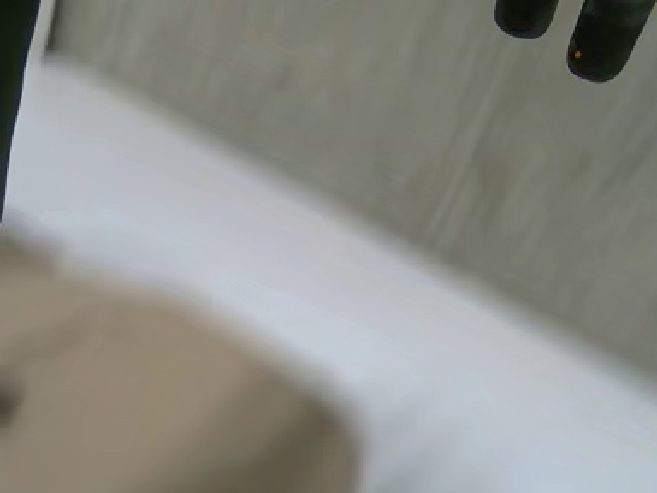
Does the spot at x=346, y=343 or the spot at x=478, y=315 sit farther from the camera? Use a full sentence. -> Of the spot at x=346, y=343 and the spot at x=478, y=315, the camera is farther from the spot at x=478, y=315.
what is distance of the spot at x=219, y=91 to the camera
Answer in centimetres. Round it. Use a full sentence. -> Measured from the camera, the spot at x=219, y=91 is 74 centimetres away.
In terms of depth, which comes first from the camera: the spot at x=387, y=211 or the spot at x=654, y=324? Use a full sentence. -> Of the spot at x=654, y=324 and the spot at x=387, y=211, the one nearer the lens is the spot at x=654, y=324.
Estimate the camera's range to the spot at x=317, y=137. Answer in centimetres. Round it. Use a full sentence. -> The range from the camera to the spot at x=317, y=137 is 69 centimetres.
